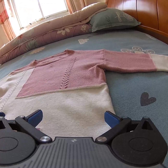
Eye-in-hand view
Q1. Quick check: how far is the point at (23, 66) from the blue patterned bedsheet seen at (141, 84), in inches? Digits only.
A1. 21.1

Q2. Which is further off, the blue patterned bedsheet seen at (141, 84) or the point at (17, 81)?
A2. point at (17, 81)

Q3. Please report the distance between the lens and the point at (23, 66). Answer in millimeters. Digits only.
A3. 445

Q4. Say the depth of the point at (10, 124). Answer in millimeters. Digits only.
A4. 66

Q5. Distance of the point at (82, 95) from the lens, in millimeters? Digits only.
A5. 210

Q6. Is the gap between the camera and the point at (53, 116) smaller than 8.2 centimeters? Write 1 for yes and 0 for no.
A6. 0

